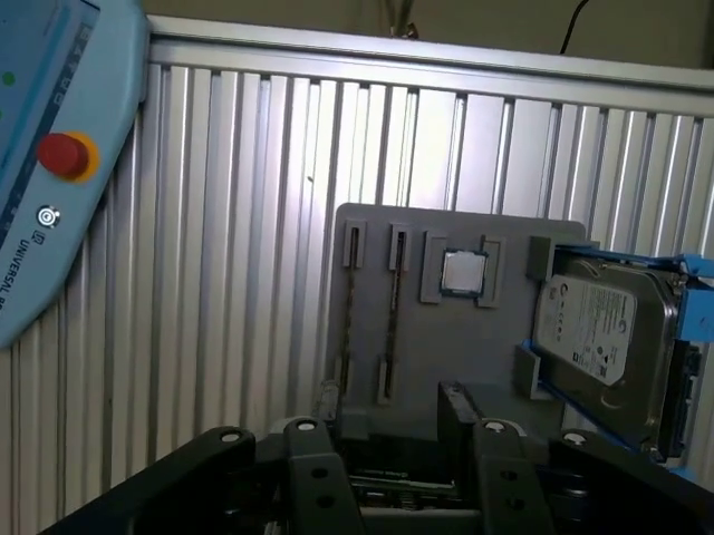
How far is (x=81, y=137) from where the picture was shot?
32.2cm

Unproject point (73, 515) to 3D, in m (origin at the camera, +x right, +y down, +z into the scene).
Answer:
(-0.050, 0.042, 0.076)

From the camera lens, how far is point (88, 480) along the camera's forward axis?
392mm

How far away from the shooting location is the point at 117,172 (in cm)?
35.8

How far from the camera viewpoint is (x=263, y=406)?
384 millimetres

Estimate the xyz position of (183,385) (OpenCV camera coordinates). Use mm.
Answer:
(-151, 98, 381)

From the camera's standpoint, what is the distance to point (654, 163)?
0.363 meters

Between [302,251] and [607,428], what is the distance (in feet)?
0.819

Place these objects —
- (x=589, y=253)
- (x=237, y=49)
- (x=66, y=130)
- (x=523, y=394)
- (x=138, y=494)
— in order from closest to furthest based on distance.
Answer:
(x=138, y=494), (x=589, y=253), (x=66, y=130), (x=237, y=49), (x=523, y=394)

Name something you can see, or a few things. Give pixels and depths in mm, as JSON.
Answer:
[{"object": "silver hard drive", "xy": [602, 333], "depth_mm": 273}, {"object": "teach pendant", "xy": [57, 168], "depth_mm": 308}, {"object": "small square CPU chip", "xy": [463, 271], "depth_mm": 353}, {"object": "grey holder tray", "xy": [447, 344], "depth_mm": 371}]

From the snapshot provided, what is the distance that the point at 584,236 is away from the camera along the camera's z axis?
365 millimetres

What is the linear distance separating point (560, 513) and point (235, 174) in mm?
327

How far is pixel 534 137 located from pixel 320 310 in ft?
0.747

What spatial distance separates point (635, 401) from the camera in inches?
9.49

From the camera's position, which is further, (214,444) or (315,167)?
(315,167)

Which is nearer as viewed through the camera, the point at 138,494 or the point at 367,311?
the point at 138,494

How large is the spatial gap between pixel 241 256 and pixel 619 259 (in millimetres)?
276

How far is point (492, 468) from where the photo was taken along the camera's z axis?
9.0cm
